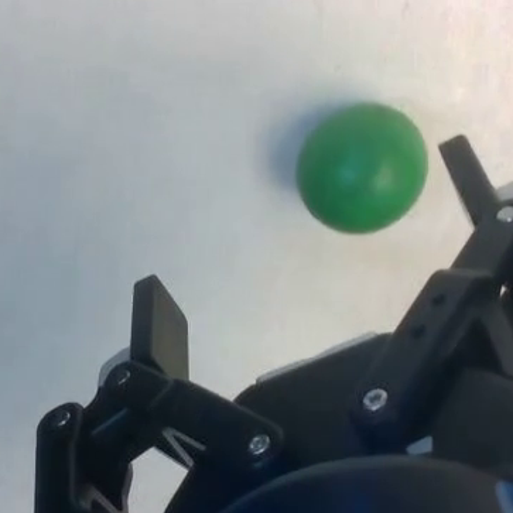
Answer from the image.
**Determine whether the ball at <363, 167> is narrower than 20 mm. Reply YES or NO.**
NO.

